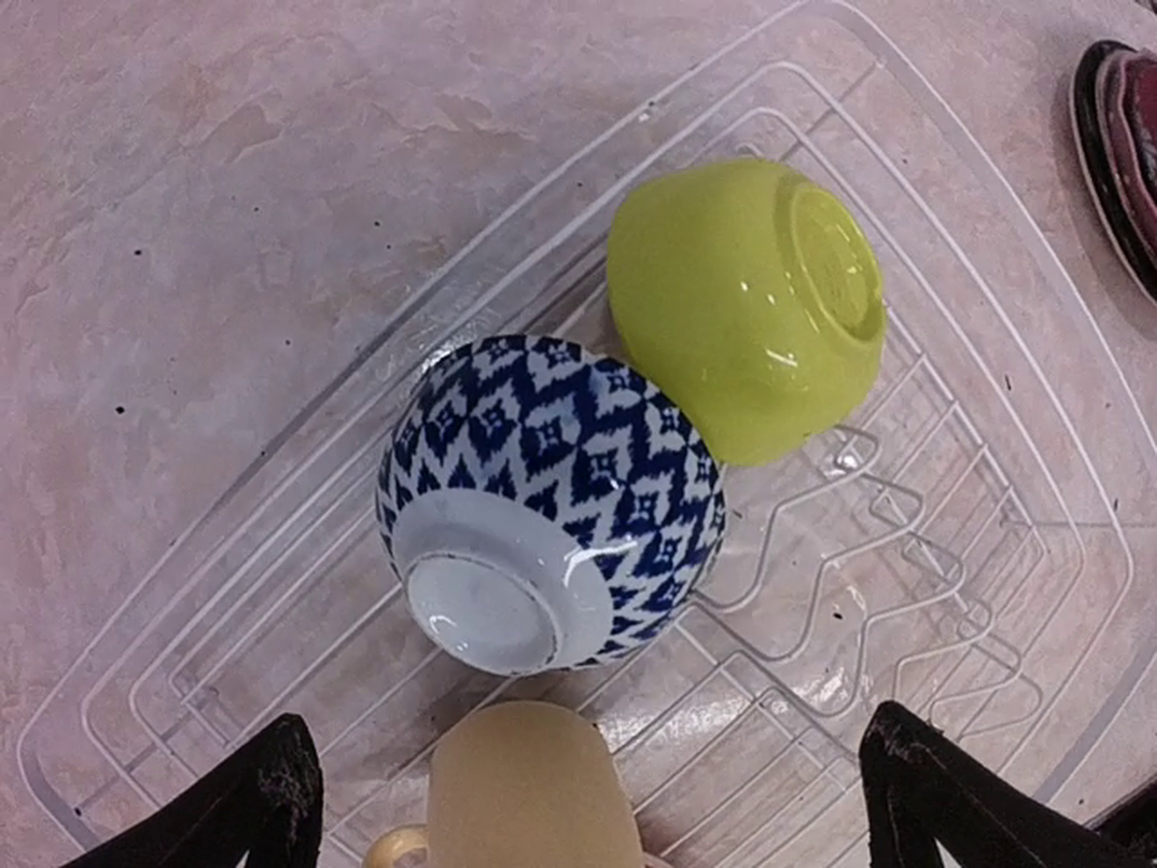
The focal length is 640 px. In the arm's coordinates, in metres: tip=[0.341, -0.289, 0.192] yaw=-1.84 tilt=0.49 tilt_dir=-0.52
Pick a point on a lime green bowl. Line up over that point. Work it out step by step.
Lime green bowl: pixel (745, 281)
Going straight down, the gripper lands at: (552, 635)
Gap right in the picture ≈ 0.056 m
Gap up in the picture ≈ 0.094 m
Picture right, in the arm's axes = (cos(yaw), sin(yaw)) = (cos(-1.84), sin(-1.84)) = (-0.266, -0.964)
Picture up, in the arm's axes = (-sin(yaw), cos(yaw)) = (0.964, -0.266)
Move = gap right × picture right + gap up × picture up = 0.056 × (-0.266, -0.964) + 0.094 × (0.964, -0.266) = (0.076, -0.079) m
Goal = tip + move = (0.341, -0.289) + (0.076, -0.079) = (0.417, -0.368) m
Length of the move = √(0.076² + (-0.079)²) = 0.110 m
Already lined up (within 0.02 m)? 0.110 ≥ 0.02, so no
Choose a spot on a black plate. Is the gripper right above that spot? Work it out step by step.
Black plate: pixel (1081, 100)
Going straight down, the gripper lands at: (552, 635)
Gap right in the picture ≈ 0.338 m
Gap up in the picture ≈ 0.259 m
Picture right, in the arm's axes = (cos(yaw), sin(yaw)) = (cos(-1.84), sin(-1.84)) = (-0.266, -0.964)
Picture up, in the arm's axes = (-sin(yaw), cos(yaw)) = (0.964, -0.266)
Move = gap right × picture right + gap up × picture up = 0.338 × (-0.266, -0.964) + 0.259 × (0.964, -0.266) = (0.160, -0.395) m
Goal = tip + move = (0.341, -0.289) + (0.160, -0.395) = (0.501, -0.684) m
Length of the move = √(0.160² + (-0.395)²) = 0.426 m
Lined up (within 0.02 m)? 0.426 ≥ 0.02, so no
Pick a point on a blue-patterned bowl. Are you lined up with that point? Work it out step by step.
Blue-patterned bowl: pixel (552, 510)
Going straight down, the gripper lands at: (552, 635)
Gap right in the picture ≈ 0.000 m
Gap up in the picture ≈ 0.033 m
Picture right, in the arm's axes = (cos(yaw), sin(yaw)) = (cos(-1.84), sin(-1.84)) = (-0.266, -0.964)
Picture up, in the arm's axes = (-sin(yaw), cos(yaw)) = (0.964, -0.266)
Move = gap right × picture right + gap up × picture up = 0.000 × (-0.266, -0.964) + 0.033 × (0.964, -0.266) = (0.032, -0.009) m
Goal = tip + move = (0.341, -0.289) + (0.032, -0.009) = (0.373, -0.298) m
Length of the move = √(0.032² + (-0.009)²) = 0.033 m
Lined up (within 0.02 m)? 0.033 ≥ 0.02, so no
